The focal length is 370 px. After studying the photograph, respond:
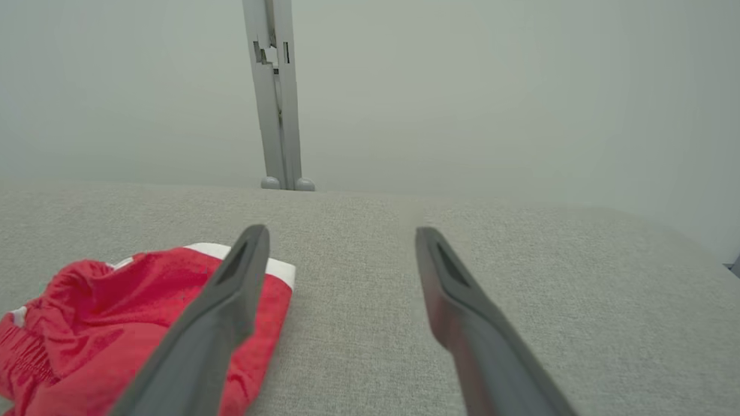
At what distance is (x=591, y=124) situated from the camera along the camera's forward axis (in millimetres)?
691

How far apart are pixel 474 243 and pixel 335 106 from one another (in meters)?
0.417

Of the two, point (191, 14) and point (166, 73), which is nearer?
point (191, 14)

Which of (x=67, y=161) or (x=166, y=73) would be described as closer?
(x=166, y=73)

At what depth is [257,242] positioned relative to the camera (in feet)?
0.314

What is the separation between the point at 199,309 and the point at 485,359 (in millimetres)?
57

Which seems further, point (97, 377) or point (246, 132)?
point (246, 132)

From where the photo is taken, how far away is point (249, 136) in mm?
710

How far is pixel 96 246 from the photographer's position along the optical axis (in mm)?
324

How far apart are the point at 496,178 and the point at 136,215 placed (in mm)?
622

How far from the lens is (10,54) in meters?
0.627

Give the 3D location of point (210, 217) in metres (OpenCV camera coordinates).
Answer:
(-0.170, 0.010, 0.380)

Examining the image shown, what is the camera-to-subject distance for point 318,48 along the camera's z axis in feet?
2.062

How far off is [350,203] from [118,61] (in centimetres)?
56.1

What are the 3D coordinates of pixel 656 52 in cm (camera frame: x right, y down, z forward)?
(45.6, -25.0, 62.9)

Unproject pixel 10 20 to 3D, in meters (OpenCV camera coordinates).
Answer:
(-0.672, -0.355, 0.596)

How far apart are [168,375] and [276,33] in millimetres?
658

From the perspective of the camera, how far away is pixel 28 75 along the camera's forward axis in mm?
648

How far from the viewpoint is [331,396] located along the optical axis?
22.1 cm

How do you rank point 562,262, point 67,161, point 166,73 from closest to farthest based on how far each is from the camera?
1. point 562,262
2. point 166,73
3. point 67,161

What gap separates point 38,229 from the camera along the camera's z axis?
1.132 ft

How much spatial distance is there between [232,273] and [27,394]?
177 mm

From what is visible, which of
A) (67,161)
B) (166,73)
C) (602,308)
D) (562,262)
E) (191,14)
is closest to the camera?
(602,308)
